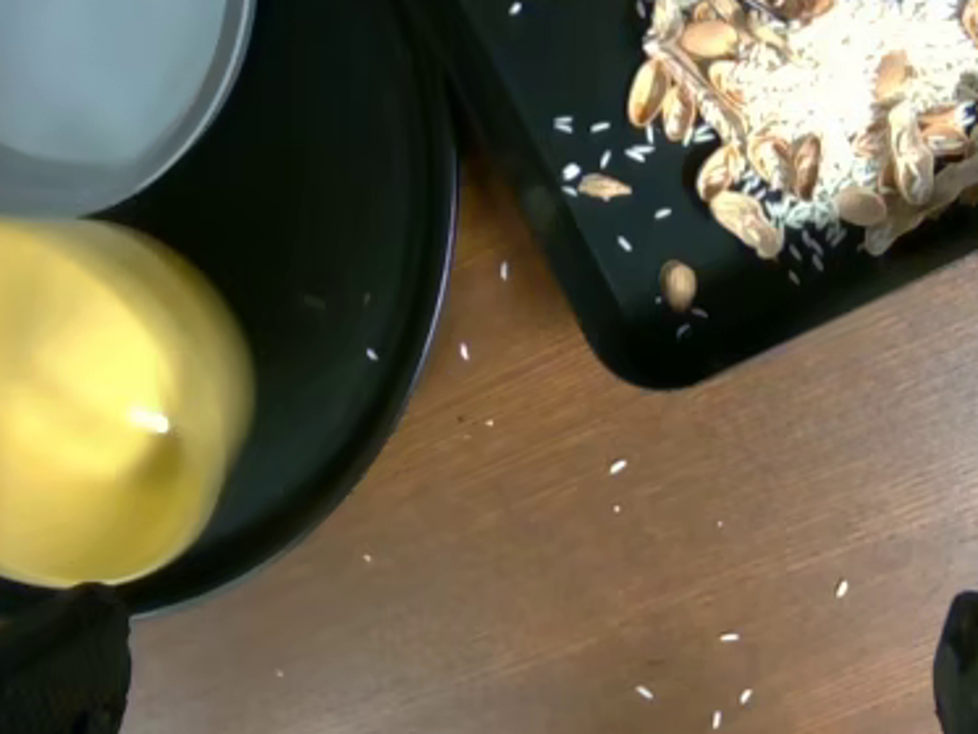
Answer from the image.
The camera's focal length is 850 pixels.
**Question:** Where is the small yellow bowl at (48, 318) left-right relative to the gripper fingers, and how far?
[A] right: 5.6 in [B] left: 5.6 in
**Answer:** B

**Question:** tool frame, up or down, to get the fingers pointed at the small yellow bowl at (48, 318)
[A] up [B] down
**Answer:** B

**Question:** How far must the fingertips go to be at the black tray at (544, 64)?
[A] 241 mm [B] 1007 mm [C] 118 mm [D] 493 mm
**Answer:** A

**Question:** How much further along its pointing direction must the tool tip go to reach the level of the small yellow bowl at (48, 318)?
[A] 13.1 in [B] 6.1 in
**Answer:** B

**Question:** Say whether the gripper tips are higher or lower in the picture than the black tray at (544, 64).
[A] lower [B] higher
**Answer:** A

